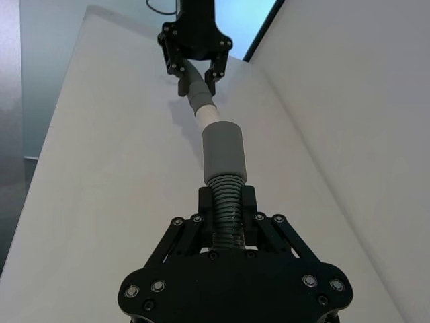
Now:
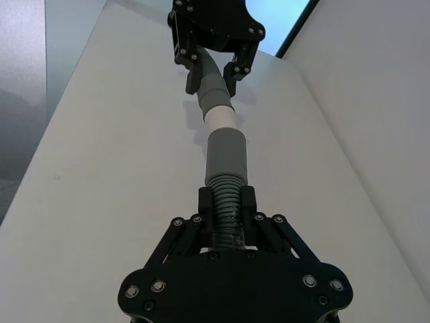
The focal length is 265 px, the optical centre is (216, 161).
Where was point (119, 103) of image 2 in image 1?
[110, 105]
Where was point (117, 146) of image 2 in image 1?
[113, 141]
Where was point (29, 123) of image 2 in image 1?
[2, 129]
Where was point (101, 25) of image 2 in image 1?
[84, 35]
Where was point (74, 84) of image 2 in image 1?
[67, 89]
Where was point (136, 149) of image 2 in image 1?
[129, 143]
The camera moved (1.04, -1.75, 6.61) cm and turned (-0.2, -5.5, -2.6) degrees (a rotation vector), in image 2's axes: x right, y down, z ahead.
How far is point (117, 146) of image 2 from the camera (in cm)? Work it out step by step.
Same point in image 1: (113, 141)
Lens distortion: small
Without the rotation = (113, 141) rotated by (0.2, 5.5, 2.6) degrees = (142, 137)
Parallax in x = 142 - 117 = 25 px
Pixels from centre = 142 - 216 = -74 px
Depth = (focal length * move right - pixels from centre * move ahead) / parallax = (265 * 1.04 - (-74) * 6.61) / 25 = (275.6 - (-489.14)) / 25 = 764.74 / 25 = 30.6 cm
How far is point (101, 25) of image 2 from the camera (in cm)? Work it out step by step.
Same point in image 1: (84, 35)
Lens distortion: small
Without the rotation = (84, 35) rotated by (0.2, 5.5, 2.6) degrees = (120, 34)
Parallax in x = 120 - 101 = 19 px
Pixels from centre = 120 - 216 = -96 px
Depth = (focal length * move right - pixels from centre * move ahead) / parallax = (265 * 1.04 - (-96) * 6.61) / 19 = (275.6 - (-634.56)) / 19 = 910.16 / 19 = 47.9 cm
